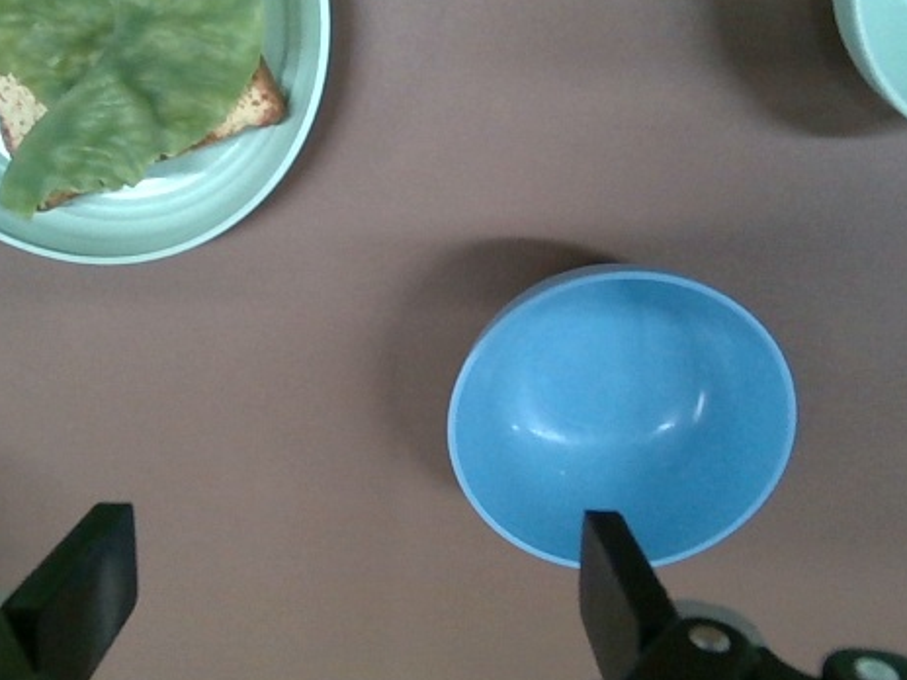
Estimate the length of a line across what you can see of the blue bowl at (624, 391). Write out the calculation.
Real span ≈ 13.3 cm
Edges: (450, 416), (794, 416)
Span in the image = 794 − 450 = 344 px
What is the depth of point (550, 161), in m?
0.319
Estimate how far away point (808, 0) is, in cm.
29.2
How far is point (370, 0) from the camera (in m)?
0.302
